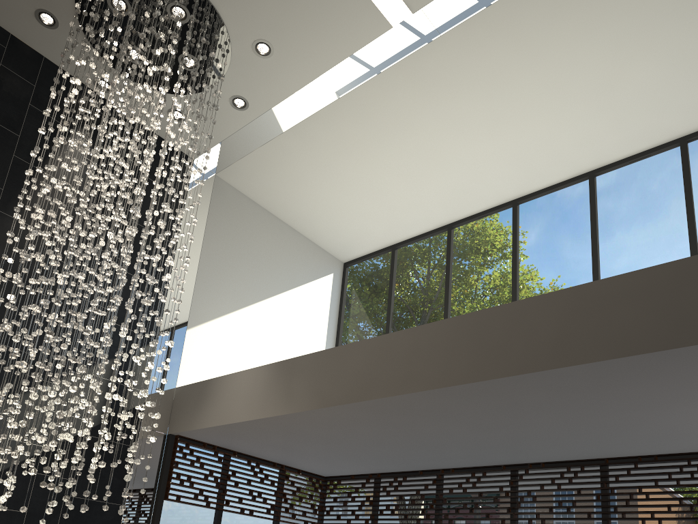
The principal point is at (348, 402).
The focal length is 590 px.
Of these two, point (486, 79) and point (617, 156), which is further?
point (617, 156)

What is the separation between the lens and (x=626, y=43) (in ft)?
15.8

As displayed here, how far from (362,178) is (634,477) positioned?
14.0ft

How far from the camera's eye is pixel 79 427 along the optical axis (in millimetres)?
5269

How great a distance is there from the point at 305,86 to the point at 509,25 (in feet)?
6.17

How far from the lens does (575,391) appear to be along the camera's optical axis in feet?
12.2

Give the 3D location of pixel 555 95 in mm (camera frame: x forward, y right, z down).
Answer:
(5382, 1888, -2813)

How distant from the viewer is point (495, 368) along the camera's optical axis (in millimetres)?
3649

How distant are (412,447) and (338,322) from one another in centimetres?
316

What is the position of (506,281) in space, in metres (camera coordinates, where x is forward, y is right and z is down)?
(6.60, 1.77, -1.37)

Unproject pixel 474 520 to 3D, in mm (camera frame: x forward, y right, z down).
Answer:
(6020, 1288, 1203)

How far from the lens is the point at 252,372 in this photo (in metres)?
5.29

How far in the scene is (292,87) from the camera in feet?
18.2

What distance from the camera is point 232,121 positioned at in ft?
19.8

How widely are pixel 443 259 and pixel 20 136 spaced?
4624mm

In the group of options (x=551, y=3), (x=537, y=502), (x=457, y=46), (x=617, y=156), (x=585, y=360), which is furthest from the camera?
(x=617, y=156)

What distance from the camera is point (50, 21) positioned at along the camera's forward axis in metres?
5.14

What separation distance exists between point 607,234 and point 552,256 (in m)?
0.58

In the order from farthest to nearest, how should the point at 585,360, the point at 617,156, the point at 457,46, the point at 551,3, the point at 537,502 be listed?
the point at 617,156 > the point at 537,502 > the point at 457,46 > the point at 551,3 > the point at 585,360

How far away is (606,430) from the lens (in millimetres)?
4451

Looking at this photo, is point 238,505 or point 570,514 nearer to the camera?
point 570,514

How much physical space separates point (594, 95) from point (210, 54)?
3412mm
